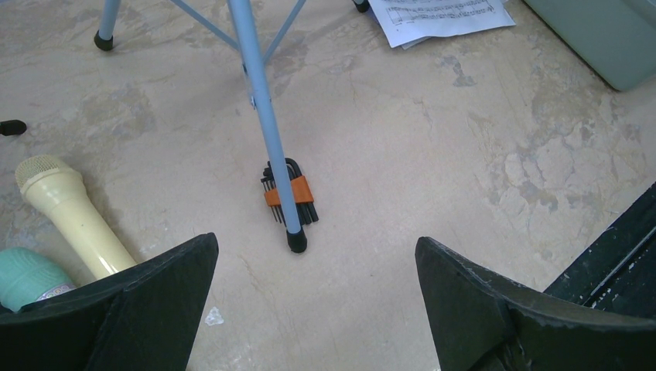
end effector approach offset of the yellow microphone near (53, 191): 12.6 cm
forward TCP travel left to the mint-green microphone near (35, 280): 5.0 cm
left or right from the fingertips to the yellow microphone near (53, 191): left
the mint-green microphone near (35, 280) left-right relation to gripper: left
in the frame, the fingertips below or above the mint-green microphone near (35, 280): above
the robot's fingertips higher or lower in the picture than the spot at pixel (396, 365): higher
